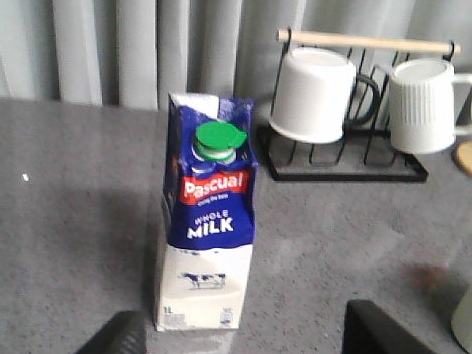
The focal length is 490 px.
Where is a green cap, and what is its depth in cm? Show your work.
Location: (216, 138)
Endpoints: (197, 140), (244, 140)
Size in pixels = 244 − 197 = 47 px
Physical size ≈ 3.2 cm
Distance from the camera = focal length × physical size / size in pixels = 490 × 3.2 / 47 = 33.4 cm
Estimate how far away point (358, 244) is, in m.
0.58
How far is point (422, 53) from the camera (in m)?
0.65
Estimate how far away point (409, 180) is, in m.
0.70
